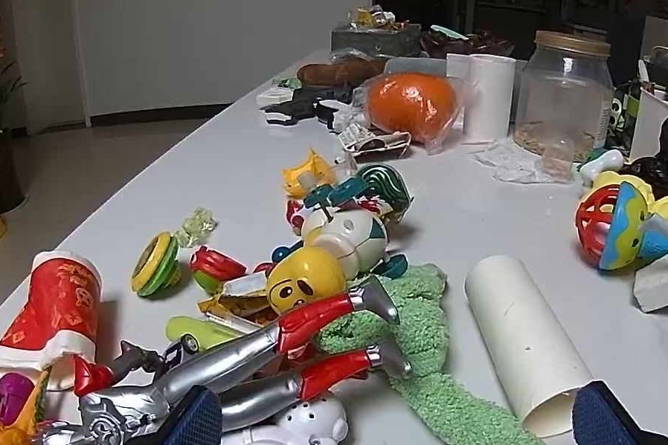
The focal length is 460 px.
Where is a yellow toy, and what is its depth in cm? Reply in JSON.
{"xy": [307, 275], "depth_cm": 19.4}
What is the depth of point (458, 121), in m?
0.567
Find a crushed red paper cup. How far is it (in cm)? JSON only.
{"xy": [55, 325], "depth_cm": 19.5}
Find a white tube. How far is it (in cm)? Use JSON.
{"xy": [535, 356], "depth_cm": 20.0}
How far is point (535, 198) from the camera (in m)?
0.415
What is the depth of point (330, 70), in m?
0.624
